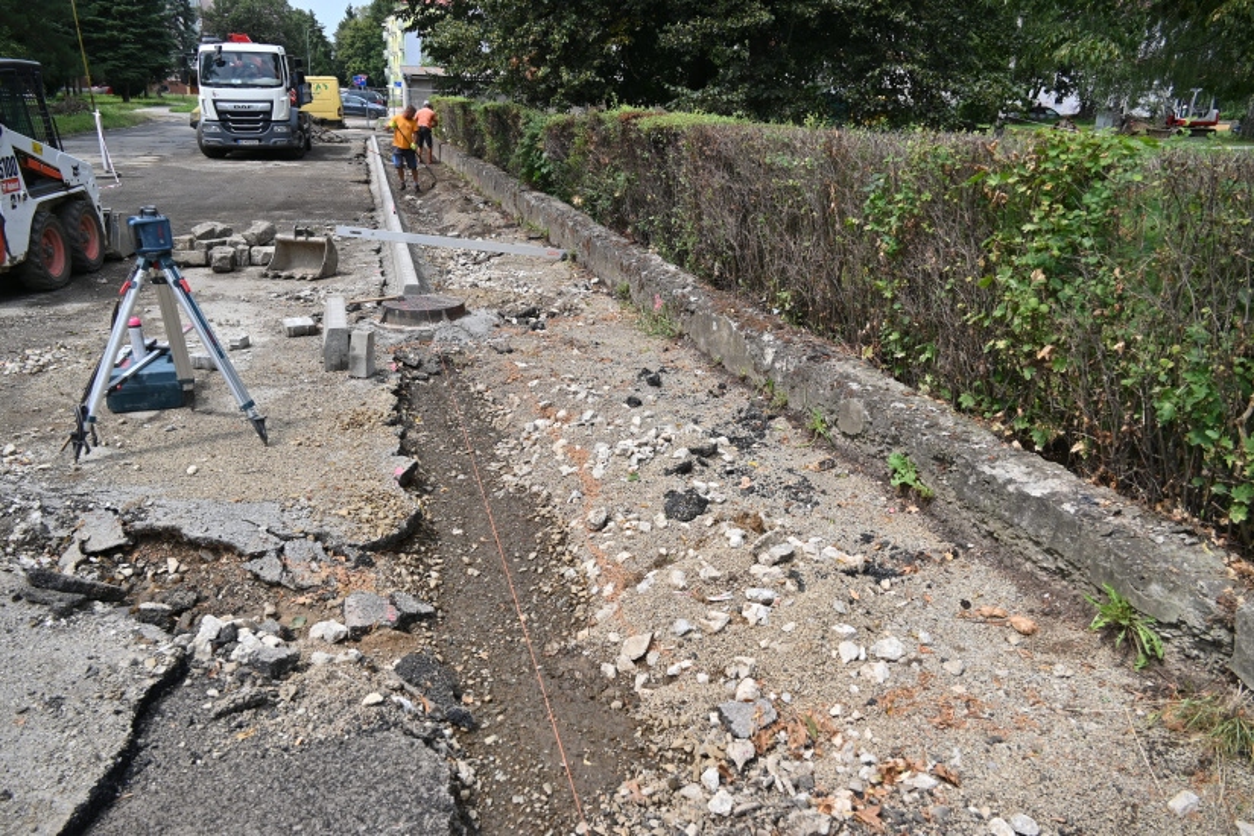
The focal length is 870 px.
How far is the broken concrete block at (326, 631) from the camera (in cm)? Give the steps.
Edge pixels: (310, 627), (348, 635)
Real span ≈ 16.3 cm
Apparent span = √((348 − 310)² + (635 − 627)²) = 39 px
Distance from the camera = focal length × real span / apparent span = 870 × 16.3 / 39 = 363.6 cm
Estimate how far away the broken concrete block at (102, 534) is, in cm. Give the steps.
Edge pixels: (75, 537), (121, 524)
Real span ≈ 22.7 cm
Apparent span = √((121 − 75)² + (537 − 524)²) = 48 px
Distance from the camera = focal length × real span / apparent span = 870 × 22.7 / 48 = 411.4 cm
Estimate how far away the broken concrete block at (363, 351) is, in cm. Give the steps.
Edge pixels: (361, 329), (361, 378)
Real span ≈ 36.1 cm
Apparent span = 378 − 329 = 49 px
Distance from the camera = focal length × real span / apparent span = 870 × 36.1 / 49 = 641.0 cm
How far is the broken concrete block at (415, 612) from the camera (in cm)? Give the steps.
Edge pixels: (396, 625), (435, 615)
Real span ≈ 17.5 cm
Apparent span = √((435 − 396)² + (625 − 615)²) = 40 px
Distance from the camera = focal length × real span / apparent span = 870 × 17.5 / 40 = 380.6 cm
